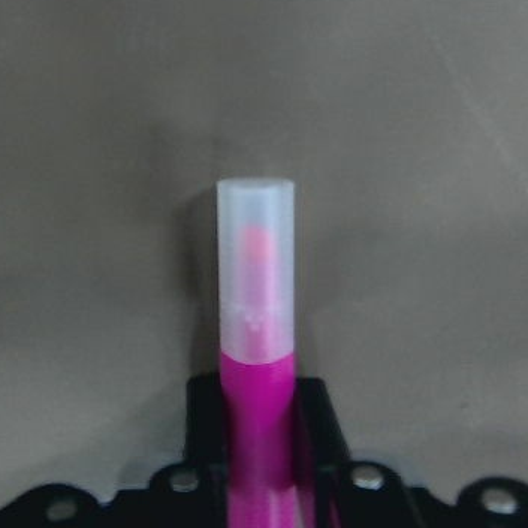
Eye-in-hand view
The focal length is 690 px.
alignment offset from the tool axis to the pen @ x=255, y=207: 0.2 cm to the left, then 5.3 cm up
